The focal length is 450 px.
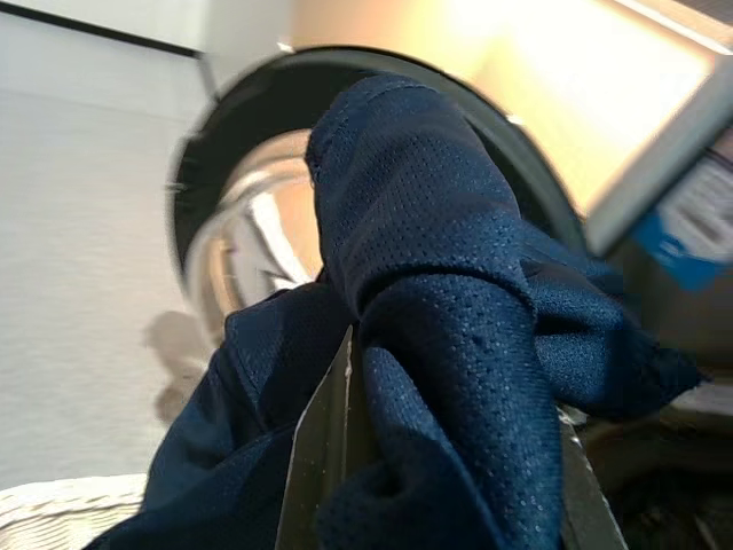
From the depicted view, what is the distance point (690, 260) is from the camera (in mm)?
299

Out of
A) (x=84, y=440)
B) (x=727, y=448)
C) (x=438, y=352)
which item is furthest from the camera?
(x=84, y=440)

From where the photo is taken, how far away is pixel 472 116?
0.286 metres

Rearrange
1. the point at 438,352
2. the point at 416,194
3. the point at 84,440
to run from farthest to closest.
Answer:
1. the point at 84,440
2. the point at 416,194
3. the point at 438,352

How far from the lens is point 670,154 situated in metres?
0.295

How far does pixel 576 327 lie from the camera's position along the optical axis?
10.4 centimetres

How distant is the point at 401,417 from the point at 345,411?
14mm

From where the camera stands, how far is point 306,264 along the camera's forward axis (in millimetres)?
379

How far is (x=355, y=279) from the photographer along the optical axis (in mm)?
98

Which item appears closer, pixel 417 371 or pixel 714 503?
pixel 417 371

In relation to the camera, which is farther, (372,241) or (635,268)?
(635,268)

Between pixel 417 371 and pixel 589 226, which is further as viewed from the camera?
pixel 589 226

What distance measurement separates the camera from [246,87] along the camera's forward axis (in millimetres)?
354

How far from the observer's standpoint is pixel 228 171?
401 mm

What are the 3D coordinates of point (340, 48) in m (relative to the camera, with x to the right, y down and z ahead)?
(-0.017, -0.166, 0.318)

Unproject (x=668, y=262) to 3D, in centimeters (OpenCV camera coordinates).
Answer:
(21.4, -1.2, 31.0)

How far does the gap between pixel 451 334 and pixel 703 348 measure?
30.7 centimetres

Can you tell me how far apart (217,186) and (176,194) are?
5.4cm

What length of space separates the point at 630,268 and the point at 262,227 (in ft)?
0.948

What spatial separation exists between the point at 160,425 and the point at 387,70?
553 mm

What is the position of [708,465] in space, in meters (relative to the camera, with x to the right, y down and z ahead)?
(0.242, 0.131, 0.309)

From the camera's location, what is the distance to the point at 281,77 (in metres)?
0.334

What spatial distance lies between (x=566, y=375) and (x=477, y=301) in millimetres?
42
